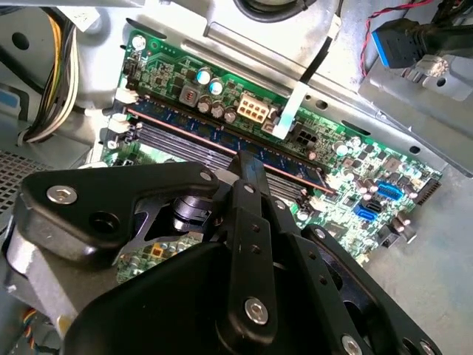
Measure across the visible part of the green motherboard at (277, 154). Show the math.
Real size: about 23.7 cm
Opposite edges: (121, 74), (408, 221)
Size in the image = sqrt((408 - 121)^2 + (221 - 74)^2) = 322 px
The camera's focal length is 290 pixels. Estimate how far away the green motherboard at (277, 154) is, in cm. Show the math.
Depth = focal length * real size / size in the image = 290 * 23.7 / 322 = 21.3 cm
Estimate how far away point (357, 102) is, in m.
0.207
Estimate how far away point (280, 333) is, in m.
0.068
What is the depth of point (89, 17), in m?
0.149
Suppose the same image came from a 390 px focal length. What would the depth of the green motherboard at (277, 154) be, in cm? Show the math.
Depth = focal length * real size / size in the image = 390 * 23.7 / 322 = 28.7 cm
